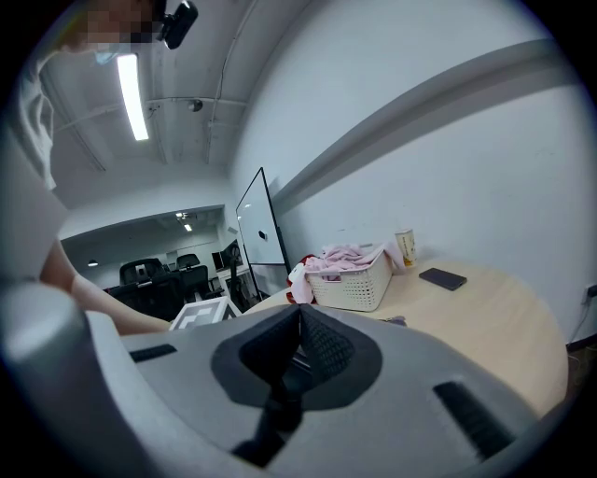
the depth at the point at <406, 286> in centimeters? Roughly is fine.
Looks like 40 cm.
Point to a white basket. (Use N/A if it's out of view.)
<359, 286>
